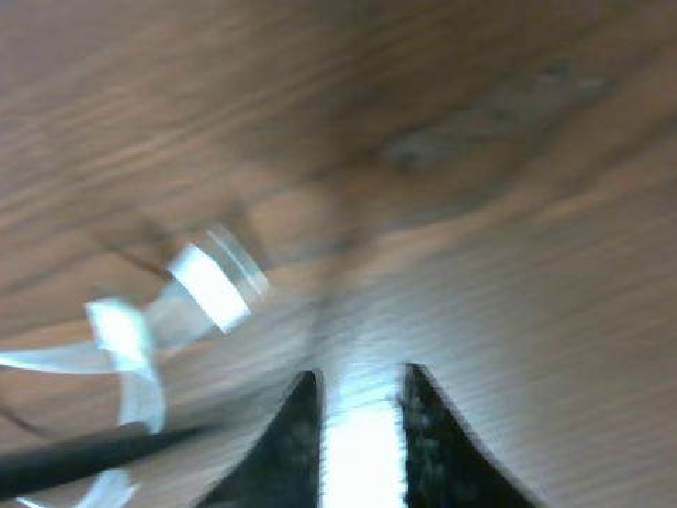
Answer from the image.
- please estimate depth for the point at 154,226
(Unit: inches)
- 7.6 inches
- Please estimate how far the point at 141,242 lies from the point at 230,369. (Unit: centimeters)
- 6.5 centimeters
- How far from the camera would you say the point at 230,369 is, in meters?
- 0.195 meters
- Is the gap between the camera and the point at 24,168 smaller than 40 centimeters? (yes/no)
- yes
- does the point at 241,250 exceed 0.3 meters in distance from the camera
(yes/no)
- no
